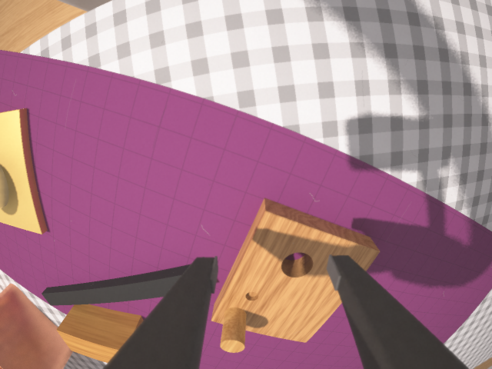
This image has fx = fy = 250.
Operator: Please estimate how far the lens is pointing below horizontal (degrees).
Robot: Approx. 70 deg
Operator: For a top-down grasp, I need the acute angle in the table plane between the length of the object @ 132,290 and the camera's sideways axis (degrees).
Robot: Approx. 19 deg
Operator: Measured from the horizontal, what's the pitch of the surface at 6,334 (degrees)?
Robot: Approx. 90 deg
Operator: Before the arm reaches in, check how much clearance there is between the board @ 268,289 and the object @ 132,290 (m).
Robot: Approx. 0.01 meters
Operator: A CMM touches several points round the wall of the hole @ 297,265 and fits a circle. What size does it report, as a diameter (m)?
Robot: Approx. 0.02 meters
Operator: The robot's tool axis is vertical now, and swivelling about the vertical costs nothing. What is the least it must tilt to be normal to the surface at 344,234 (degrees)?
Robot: Approx. 90 deg
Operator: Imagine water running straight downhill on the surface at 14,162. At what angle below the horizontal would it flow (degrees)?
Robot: Approx. 0 deg
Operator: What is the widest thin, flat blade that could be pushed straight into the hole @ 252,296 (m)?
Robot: Approx. 0.01 meters
